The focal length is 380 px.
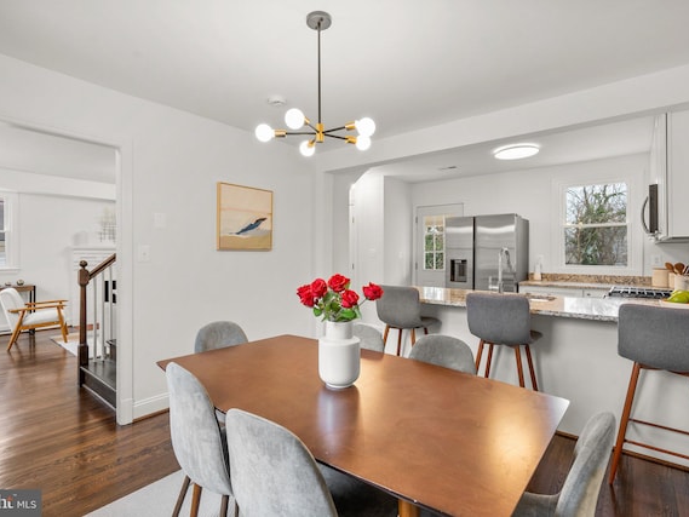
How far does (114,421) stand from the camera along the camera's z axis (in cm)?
277

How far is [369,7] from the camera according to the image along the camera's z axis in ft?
5.84

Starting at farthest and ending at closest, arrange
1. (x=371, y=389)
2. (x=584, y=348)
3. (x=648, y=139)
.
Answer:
(x=648, y=139)
(x=584, y=348)
(x=371, y=389)

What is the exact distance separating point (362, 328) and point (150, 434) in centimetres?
165

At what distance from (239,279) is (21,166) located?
399cm

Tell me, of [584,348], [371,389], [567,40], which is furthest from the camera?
[584,348]

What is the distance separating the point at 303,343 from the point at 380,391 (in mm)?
880

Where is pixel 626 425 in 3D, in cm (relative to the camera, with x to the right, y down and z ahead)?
(157, 93, 213)

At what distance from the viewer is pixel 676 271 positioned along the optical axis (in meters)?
3.69

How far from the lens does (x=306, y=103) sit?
2.87 meters

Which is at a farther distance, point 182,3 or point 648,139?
point 648,139

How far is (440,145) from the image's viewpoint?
3.34 meters

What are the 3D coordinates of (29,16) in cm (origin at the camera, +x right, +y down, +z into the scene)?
(-153, -118, 186)

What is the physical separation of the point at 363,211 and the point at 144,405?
3869 millimetres

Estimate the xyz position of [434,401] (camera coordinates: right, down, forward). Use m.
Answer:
(0.33, 0.52, 1.39)

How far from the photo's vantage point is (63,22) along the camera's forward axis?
1.91 meters

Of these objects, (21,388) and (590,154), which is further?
(590,154)

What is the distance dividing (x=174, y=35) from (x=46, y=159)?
12.6 feet

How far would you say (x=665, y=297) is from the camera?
348 cm

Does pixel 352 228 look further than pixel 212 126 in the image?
Yes

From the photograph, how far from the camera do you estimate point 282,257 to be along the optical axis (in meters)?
3.92

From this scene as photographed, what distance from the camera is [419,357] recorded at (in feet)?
6.50

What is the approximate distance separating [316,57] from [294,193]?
191cm
